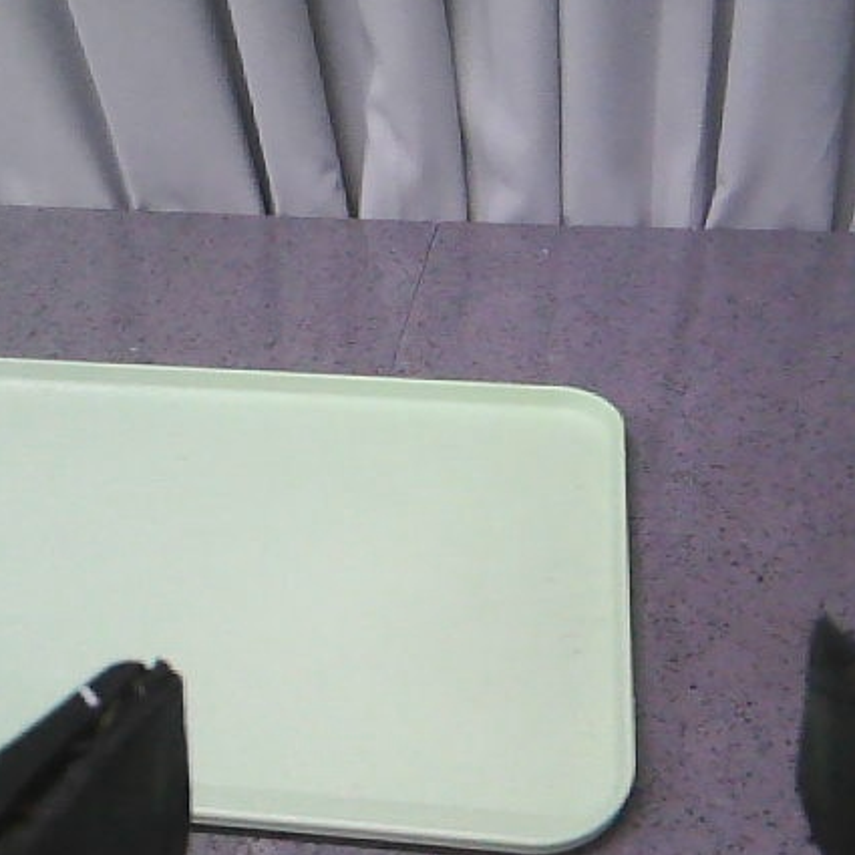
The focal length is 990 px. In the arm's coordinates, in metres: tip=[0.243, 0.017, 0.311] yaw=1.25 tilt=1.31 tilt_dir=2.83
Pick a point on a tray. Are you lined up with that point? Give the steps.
Tray: at (377, 572)
Where the gripper would land, going straight down: below the image
Gap right in the image ~ -0.052 m
Gap up in the image ~ 0.240 m
Image right, in the arm's axes = (cos(yaw), sin(yaw)) = (cos(1.25), sin(1.25)) = (0.315, 0.949)
Image up, in the arm's axes = (-sin(yaw), cos(yaw)) = (-0.949, 0.315)
Move = gap right * image right + gap up * image up = -0.052 * (0.315, 0.949) + 0.240 * (-0.949, 0.315) = (-0.244, 0.026) m
Goal = tip + move = (0.243, 0.017) + (-0.244, 0.026) = (-0.001, 0.043) m
Distance to move = sqrt((-0.244)**2 + 0.026**2) = 0.245 m
Lined up (within 0.02 m)? 0.245 >= 0.02, so no
